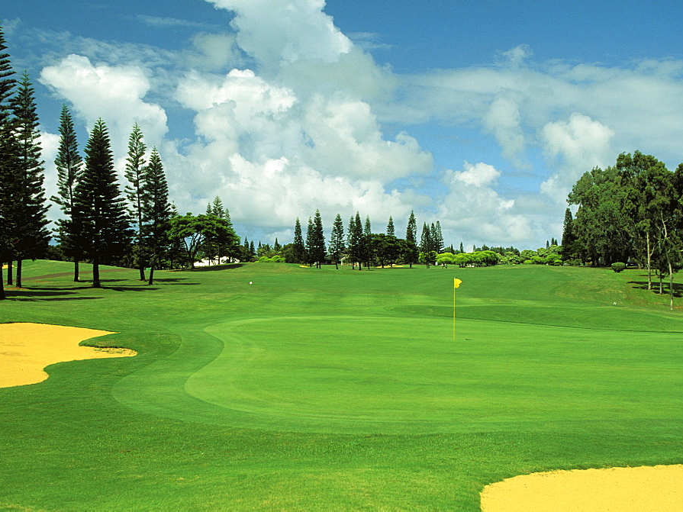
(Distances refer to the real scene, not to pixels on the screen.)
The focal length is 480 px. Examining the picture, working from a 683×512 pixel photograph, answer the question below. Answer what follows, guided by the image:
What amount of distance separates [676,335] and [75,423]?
25074 millimetres

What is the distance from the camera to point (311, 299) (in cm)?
4617

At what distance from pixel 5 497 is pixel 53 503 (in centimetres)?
72

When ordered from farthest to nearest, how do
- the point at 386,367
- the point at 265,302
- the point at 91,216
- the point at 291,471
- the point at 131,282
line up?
the point at 131,282 → the point at 91,216 → the point at 265,302 → the point at 386,367 → the point at 291,471

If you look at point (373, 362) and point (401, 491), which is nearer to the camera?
point (401, 491)

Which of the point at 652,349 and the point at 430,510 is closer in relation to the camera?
the point at 430,510

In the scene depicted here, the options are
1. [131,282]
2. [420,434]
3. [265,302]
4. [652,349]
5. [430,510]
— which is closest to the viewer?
[430,510]

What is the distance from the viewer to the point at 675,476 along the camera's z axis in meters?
6.68

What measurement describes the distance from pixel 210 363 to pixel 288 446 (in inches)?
332

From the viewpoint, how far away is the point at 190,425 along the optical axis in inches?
362

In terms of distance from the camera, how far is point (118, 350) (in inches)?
715

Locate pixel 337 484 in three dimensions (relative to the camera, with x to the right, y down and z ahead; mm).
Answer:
(-46, 2938, 6199)

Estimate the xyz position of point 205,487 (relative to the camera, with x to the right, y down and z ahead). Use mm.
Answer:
(-1729, 2951, 6194)

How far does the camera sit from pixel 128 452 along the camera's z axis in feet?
25.5

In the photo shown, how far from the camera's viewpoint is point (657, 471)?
269 inches

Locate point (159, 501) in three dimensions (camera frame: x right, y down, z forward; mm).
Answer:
(-2151, 2905, 5753)

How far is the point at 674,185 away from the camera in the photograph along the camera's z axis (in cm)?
4909

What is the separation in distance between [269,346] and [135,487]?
40.7 feet

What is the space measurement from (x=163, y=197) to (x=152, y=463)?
69715 millimetres

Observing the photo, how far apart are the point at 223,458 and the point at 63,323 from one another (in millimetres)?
19527

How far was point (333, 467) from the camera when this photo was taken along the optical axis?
6.95 meters

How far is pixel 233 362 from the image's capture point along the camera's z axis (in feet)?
51.9

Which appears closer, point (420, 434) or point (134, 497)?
point (134, 497)
